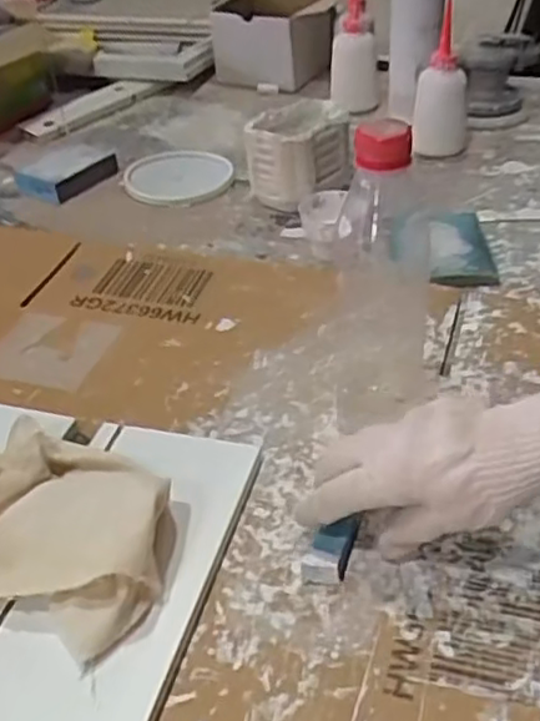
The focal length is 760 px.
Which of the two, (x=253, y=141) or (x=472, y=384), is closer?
(x=472, y=384)

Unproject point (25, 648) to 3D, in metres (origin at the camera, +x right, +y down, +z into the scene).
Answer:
(-0.134, 0.158, 0.419)

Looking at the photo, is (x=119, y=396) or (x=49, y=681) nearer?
(x=49, y=681)

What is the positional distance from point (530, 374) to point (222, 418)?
241 millimetres

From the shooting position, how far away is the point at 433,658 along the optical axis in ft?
1.338

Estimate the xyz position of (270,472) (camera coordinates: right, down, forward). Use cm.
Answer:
(0.0, 7.8, 52.7)

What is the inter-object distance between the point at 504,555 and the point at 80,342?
15.11 inches

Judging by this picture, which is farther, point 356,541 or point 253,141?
point 253,141

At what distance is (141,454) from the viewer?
52.4 cm

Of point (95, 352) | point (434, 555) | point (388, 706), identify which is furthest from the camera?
point (95, 352)

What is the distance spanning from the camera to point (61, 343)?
650 mm

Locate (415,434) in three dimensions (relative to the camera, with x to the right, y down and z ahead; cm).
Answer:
(8.1, 4.1, 41.9)

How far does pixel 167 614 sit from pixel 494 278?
0.433 metres

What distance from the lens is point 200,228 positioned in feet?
2.648

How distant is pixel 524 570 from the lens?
1.464 ft

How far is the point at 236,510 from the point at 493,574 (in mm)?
166

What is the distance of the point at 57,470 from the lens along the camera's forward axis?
0.493 meters

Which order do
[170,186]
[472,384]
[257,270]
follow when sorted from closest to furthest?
1. [472,384]
2. [257,270]
3. [170,186]

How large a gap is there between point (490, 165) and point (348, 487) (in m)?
0.590

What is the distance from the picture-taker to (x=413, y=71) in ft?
3.093

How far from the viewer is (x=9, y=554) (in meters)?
0.440

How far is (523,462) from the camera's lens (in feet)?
1.260

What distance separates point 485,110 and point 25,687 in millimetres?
848
